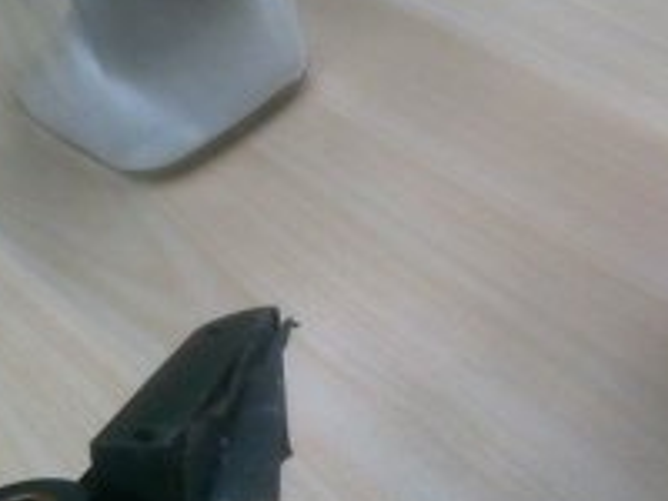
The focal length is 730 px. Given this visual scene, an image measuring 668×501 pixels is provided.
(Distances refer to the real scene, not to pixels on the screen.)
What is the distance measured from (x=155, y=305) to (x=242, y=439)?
0.11 meters

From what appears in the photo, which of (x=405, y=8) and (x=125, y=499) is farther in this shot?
(x=405, y=8)

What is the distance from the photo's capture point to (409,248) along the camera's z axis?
7.32 inches

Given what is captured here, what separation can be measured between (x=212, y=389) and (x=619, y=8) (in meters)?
0.23

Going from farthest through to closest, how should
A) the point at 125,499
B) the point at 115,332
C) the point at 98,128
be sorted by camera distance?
the point at 98,128 > the point at 115,332 > the point at 125,499

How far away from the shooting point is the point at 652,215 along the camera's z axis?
7.18 inches

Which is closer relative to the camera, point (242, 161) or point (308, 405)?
point (308, 405)

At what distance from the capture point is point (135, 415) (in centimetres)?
7.3

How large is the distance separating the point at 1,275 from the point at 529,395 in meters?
0.14

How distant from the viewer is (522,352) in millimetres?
160

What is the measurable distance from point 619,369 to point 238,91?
13.8cm

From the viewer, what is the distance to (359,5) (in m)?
0.27

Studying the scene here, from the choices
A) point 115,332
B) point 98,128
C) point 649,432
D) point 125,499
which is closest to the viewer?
point 125,499

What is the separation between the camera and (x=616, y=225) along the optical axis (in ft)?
0.60

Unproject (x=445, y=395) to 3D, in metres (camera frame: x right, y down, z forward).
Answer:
(0.025, 0.032, 0.156)

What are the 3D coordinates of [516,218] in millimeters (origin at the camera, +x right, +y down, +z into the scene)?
(48, -8, 188)

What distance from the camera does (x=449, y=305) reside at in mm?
172

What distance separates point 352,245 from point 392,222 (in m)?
0.01

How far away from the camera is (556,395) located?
0.15 m

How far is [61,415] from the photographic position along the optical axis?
6.58 inches

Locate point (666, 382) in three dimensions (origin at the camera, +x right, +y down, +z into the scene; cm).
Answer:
(7.3, 2.9, 15.0)

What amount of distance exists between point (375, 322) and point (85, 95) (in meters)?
0.13

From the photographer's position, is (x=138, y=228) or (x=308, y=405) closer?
(x=308, y=405)
